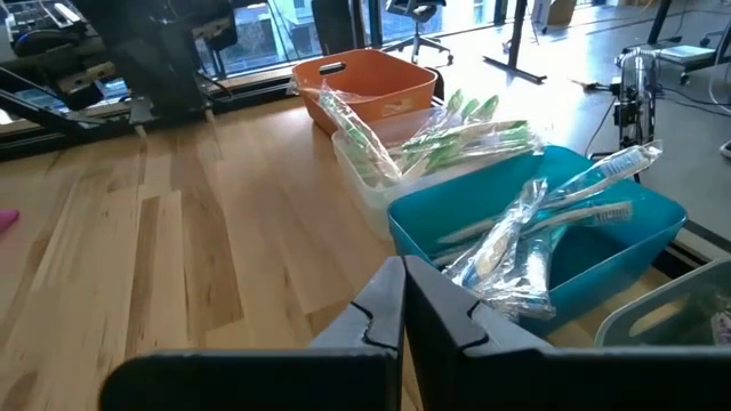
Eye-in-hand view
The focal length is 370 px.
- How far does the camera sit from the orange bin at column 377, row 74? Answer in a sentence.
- The camera is 585 mm from the orange bin at column 377, row 74.
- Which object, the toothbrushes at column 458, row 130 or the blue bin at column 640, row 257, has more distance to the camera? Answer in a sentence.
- The more distant is the toothbrushes.
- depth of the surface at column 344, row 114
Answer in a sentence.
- It's about 403 mm away.
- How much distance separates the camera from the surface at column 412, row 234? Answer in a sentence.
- I'd say 312 mm.
